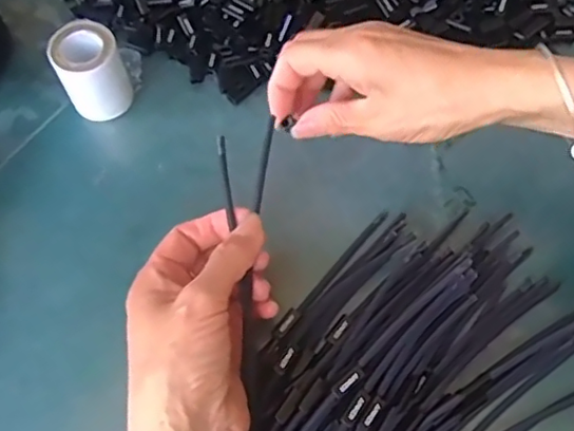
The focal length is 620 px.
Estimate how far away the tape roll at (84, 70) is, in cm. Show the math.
Edge pixels: (67, 22), (119, 116)
True size ≈ 7.1 cm
Size in the image = √((119 - 67)² + (116 - 22)²) = 107 px
Depth = focal length · true size / size in the image = 620 · 7.1 / 107 = 41.1 cm
